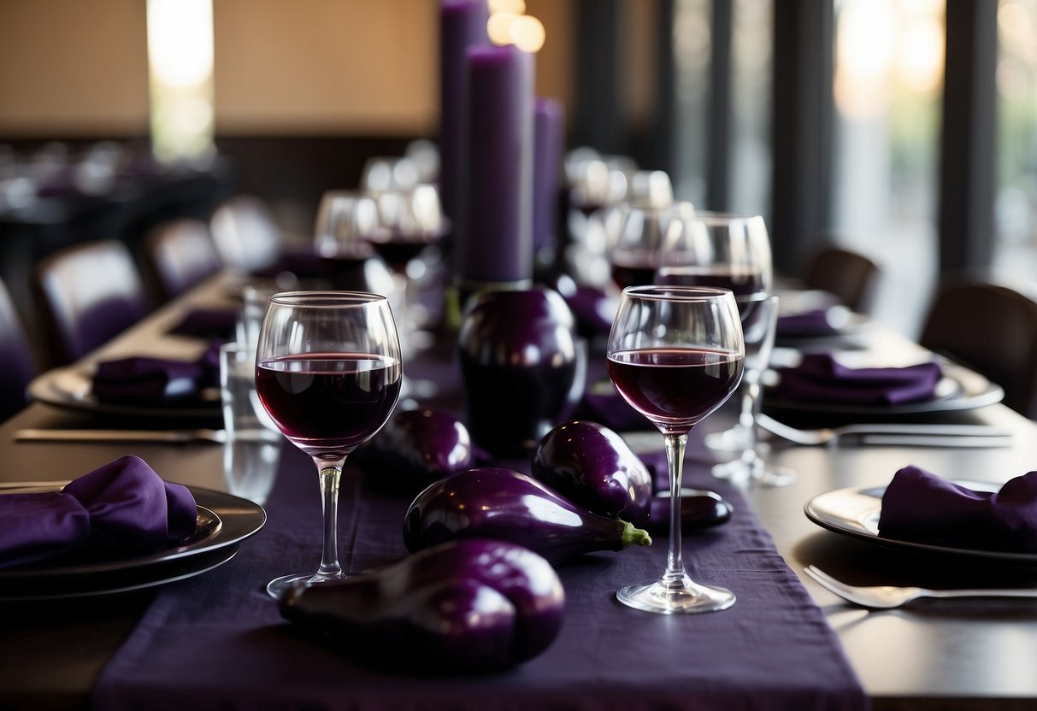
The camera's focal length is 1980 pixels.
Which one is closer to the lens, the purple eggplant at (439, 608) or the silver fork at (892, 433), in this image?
the purple eggplant
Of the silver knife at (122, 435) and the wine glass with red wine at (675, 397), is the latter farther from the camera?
No.
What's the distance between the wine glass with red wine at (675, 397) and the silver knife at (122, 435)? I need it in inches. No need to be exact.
I get 22 inches.
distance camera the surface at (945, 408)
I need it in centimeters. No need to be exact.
Around 163 centimeters.
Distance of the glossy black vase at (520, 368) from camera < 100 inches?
Yes.
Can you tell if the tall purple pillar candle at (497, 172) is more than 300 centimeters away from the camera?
No.
